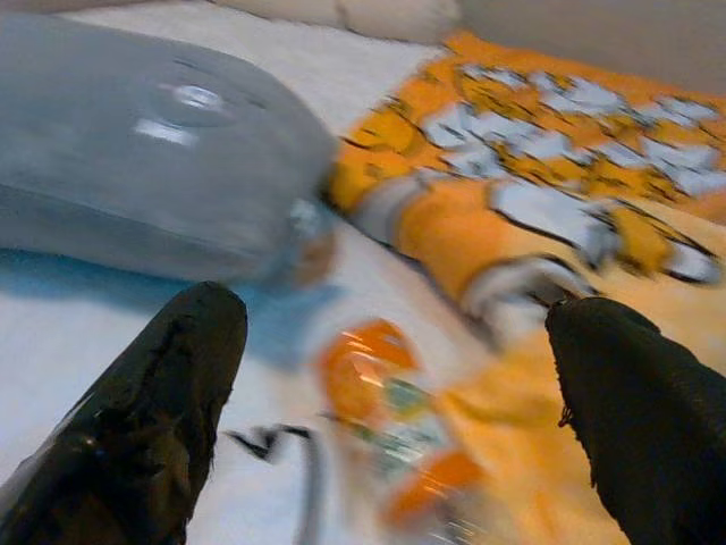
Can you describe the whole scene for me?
A pale, soft-looking surface holds a large see-through container on the left and a yellow and orange cloth with cartoon-like figures on the right. Between them lies a blurry, shiny package. Two dark gripper fingers come in from the bottom corners.
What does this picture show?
Two dark gripper fingers reach over a pale surface with a shiny orange package, a large clear bottle-like container and a patterned cloth.
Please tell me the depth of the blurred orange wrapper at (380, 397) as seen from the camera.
The distance from the camera to the blurred orange wrapper at (380, 397) comes out to 0.224 meters.
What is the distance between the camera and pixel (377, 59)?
In camera coordinates, pixel (377, 59) has a depth of 0.863 meters.
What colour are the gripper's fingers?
They are black.
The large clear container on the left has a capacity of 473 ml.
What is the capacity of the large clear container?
473 ml
